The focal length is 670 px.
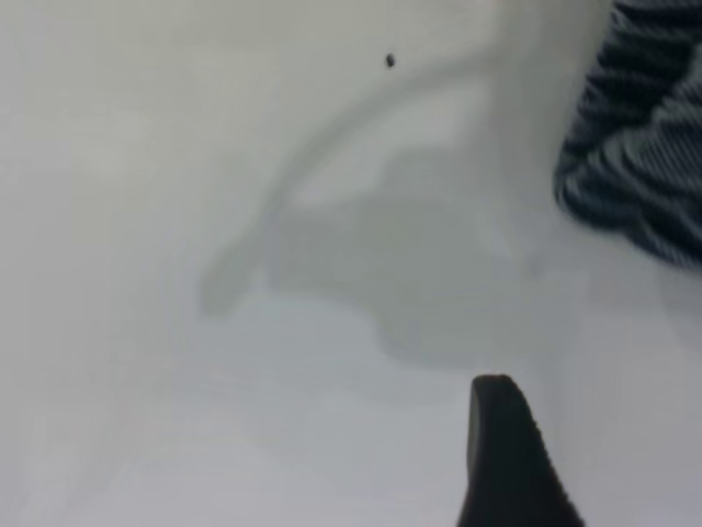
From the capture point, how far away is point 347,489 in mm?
277

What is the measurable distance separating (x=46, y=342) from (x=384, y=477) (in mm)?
146

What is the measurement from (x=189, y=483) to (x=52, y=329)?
84 mm

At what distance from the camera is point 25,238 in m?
0.26

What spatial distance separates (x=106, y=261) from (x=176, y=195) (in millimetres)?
39

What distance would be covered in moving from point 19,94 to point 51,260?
0.06 meters

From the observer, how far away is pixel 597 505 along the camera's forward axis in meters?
0.27

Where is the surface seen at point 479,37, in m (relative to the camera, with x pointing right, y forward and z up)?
(0.041, 0.229, 0.079)

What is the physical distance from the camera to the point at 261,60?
0.776 ft

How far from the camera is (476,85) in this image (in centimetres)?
23.3

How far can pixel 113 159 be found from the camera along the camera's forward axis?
0.25 metres

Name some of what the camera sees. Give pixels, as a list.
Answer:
- waistband (642, 166)

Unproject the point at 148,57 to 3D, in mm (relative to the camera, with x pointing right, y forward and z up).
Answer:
(-74, 239, 75)

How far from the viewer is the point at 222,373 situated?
10.62 inches

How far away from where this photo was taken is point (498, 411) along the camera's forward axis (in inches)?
4.35
